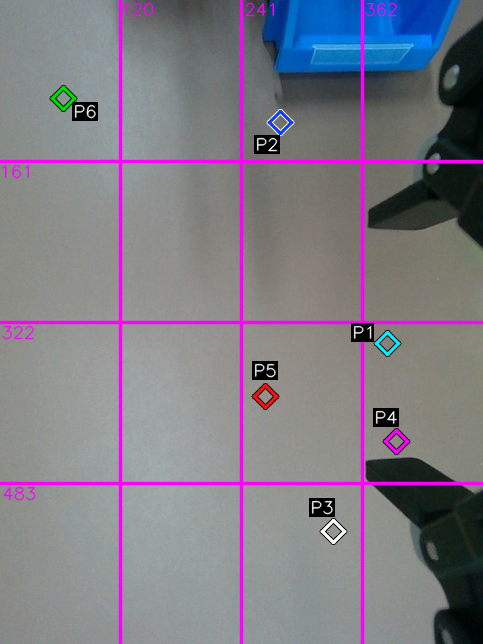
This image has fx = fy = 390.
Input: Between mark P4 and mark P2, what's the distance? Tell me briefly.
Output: Estimated: 54.3 cm.
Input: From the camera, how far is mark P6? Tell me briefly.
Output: Around 54.5 cm.
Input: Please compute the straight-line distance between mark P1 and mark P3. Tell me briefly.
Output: Roughly 31.3 cm.
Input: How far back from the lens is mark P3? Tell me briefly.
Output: Close to 62.1 cm.
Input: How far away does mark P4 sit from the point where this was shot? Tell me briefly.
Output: About 63.8 cm.
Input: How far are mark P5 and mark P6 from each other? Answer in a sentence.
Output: I get 51.8 cm.
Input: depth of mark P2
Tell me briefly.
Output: Around 59.8 cm.
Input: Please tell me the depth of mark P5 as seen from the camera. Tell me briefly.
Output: About 60.0 cm from the camera.
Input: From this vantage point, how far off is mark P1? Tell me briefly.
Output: 63.3 cm or so.
